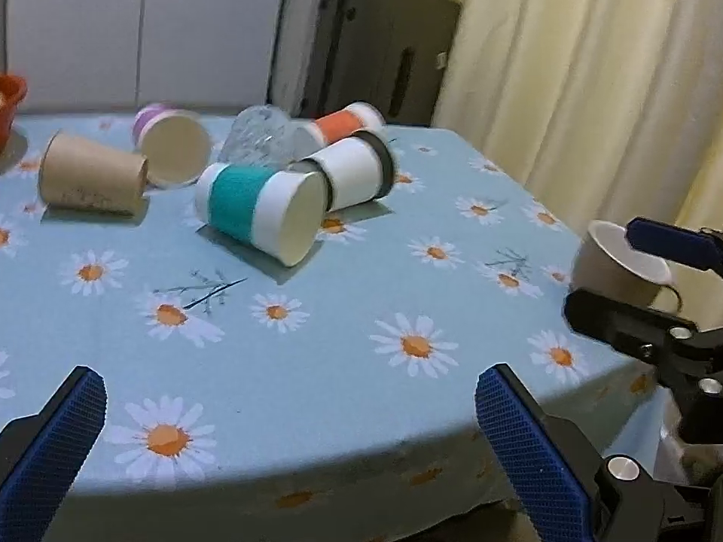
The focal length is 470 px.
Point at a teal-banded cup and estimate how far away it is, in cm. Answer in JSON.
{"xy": [273, 211], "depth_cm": 34.0}
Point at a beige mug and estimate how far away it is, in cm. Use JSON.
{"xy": [607, 266], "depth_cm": 34.8}
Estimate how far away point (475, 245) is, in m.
0.456
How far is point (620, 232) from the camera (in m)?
0.400
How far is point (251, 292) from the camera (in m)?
0.345
